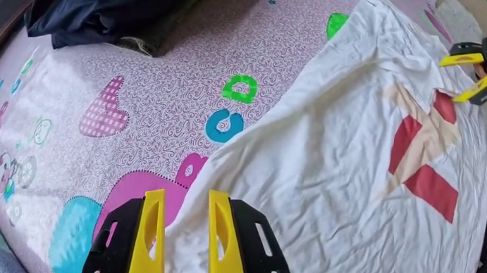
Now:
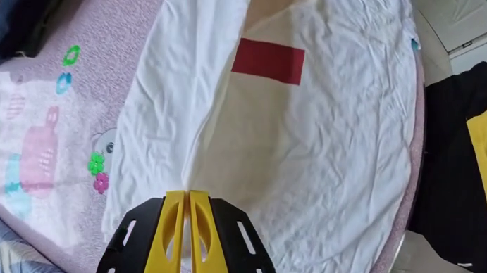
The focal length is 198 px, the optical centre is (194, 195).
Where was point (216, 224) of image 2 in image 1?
moved
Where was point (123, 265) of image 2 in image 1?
on the gripper
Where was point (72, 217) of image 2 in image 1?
out of view
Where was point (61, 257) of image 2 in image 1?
out of view
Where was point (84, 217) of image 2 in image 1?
out of view
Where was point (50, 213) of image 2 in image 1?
out of view
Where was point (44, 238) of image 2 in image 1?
out of view
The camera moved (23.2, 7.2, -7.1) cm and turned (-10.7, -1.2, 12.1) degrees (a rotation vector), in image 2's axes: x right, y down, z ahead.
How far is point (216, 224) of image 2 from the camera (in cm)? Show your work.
In image 1: it moved, so can't triangulate
Depth ≈ 9.7 cm
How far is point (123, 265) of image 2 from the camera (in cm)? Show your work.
In image 1: it moves with the camera, so can't triangulate
Depth ≈ 7.5 cm
